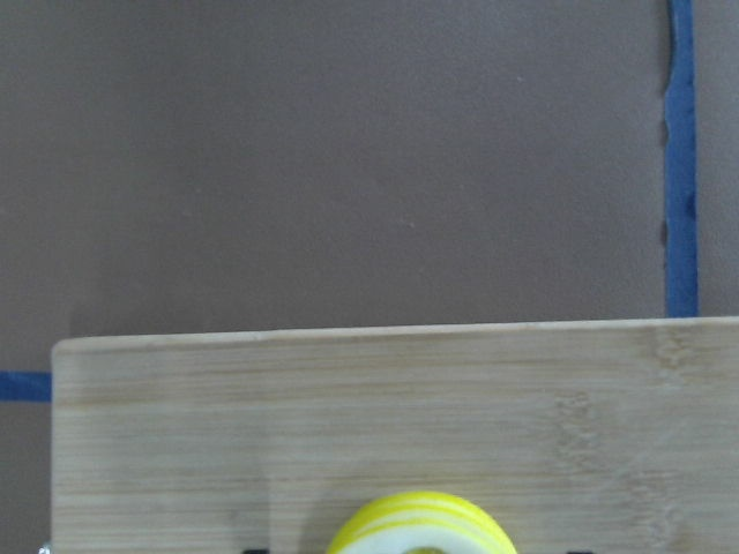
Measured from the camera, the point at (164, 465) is 15.9 centimeters away.
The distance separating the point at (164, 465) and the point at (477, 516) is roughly 9.2 centimeters.
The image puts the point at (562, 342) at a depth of 15.7 centimeters.
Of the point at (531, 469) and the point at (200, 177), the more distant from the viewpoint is the point at (200, 177).
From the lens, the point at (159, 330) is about 18.2 centimeters away.
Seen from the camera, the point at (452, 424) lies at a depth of 15.7 centimeters.
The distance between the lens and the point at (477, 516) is 14.9 centimeters.
